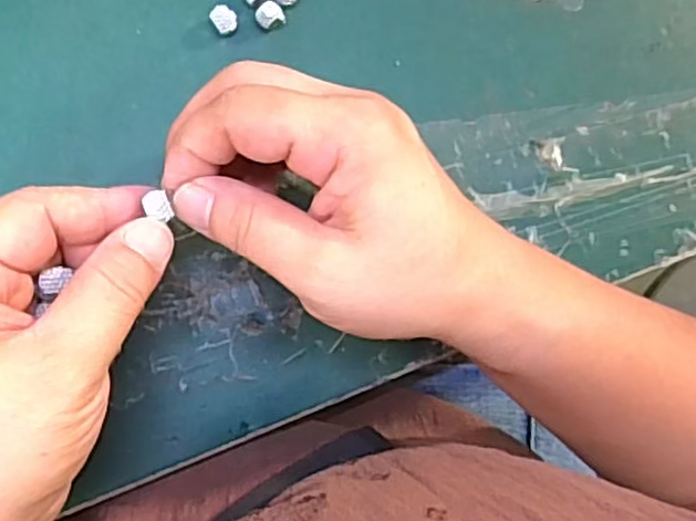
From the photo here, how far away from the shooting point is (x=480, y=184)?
0.300 m

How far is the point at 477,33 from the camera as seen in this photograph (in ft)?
1.007

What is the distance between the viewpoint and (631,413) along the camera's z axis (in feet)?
0.813

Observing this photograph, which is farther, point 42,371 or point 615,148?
point 615,148

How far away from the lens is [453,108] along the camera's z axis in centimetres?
30.1

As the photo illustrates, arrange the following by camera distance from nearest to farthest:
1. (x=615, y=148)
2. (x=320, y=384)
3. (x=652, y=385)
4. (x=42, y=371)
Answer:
(x=42, y=371)
(x=652, y=385)
(x=320, y=384)
(x=615, y=148)

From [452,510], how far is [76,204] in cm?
14.0

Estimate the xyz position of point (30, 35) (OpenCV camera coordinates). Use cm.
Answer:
(-12.3, -8.7, 28.0)

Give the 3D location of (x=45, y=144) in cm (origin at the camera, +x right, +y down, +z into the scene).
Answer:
(-11.5, -4.4, 27.6)

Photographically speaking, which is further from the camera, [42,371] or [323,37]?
[323,37]

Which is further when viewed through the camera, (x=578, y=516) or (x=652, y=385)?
(x=652, y=385)

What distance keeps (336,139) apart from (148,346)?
119 mm

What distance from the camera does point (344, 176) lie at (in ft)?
0.685

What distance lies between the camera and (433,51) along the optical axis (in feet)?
0.995

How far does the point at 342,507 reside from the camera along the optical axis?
8.39 inches

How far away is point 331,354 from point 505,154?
0.109m

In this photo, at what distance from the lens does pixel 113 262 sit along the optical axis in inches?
8.28

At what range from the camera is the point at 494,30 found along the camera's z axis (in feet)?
1.011

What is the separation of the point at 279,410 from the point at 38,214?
11.8 cm

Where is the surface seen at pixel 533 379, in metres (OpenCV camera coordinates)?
(0.061, 0.039, 0.243)

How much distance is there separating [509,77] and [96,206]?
17.8 centimetres

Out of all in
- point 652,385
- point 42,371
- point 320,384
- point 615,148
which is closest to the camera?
point 42,371

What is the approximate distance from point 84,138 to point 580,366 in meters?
0.197
